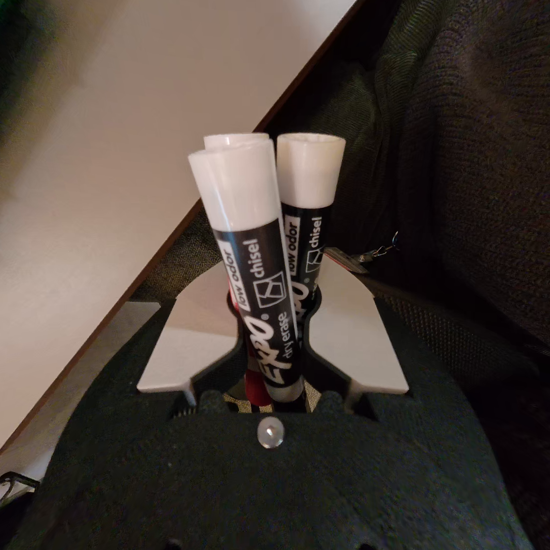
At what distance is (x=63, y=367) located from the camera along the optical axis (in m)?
0.162

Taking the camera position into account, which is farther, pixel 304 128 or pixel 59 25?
pixel 304 128

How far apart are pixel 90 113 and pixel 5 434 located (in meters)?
0.227

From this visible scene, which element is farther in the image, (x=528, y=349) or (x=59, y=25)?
(x=528, y=349)

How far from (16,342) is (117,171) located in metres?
0.132

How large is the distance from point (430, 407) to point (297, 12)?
21.4 cm

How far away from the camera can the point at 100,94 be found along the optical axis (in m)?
0.133

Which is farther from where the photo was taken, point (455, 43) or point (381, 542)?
point (455, 43)

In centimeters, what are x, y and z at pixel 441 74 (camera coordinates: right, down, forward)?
(12.5, -15.1, 17.4)

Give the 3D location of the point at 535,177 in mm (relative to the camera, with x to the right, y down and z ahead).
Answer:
(152, -57, 135)

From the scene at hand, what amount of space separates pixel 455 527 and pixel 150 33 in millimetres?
225

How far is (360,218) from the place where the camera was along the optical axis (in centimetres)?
26.1

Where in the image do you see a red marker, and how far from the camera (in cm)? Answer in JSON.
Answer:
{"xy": [255, 390], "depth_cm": 10.8}

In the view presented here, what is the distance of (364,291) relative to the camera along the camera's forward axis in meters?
0.098

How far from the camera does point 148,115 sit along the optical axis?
0.139m

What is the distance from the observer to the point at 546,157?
0.432 feet

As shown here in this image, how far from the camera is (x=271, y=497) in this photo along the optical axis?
0.041m

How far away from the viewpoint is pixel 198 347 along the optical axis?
73 mm
